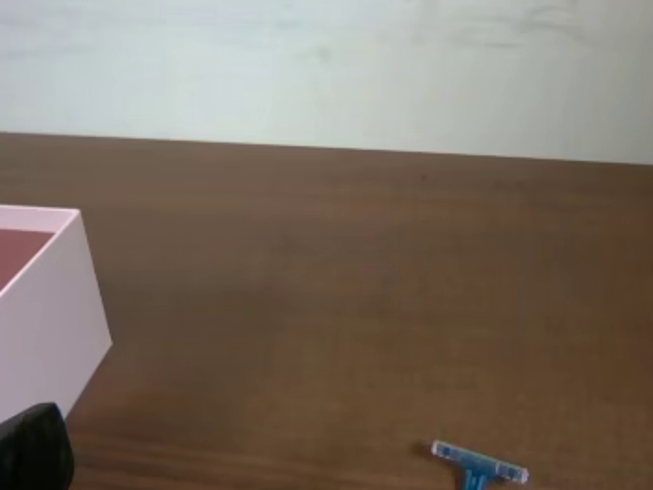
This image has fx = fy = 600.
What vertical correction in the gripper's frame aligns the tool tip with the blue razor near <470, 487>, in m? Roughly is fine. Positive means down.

0.16

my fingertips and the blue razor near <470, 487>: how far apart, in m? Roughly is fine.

0.21

